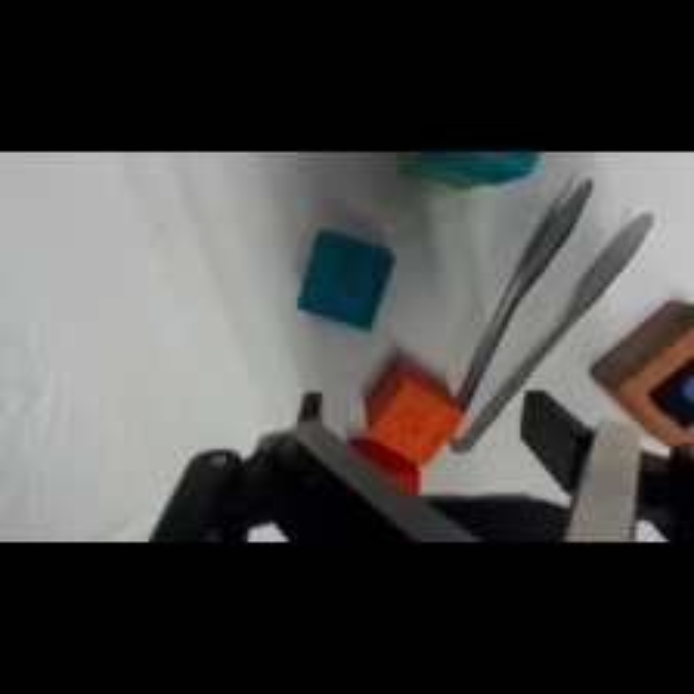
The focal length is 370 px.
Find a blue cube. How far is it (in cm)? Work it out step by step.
Position in the image: (345, 280)
Edges: (331, 320), (358, 240)
Span in the image = √((358 − 331)² + (320 − 240)²) = 84 px
Real span ≈ 5.7 cm
Depth = focal length × real span / span in the image = 370 × 5.7 / 84 = 25.1 cm
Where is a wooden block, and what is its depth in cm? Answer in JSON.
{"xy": [658, 373], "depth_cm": 28.2}
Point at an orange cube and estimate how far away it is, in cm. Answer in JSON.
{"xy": [410, 416], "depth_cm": 28.8}
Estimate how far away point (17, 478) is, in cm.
36.8
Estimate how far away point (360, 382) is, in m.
0.33
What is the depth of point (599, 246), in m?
0.29
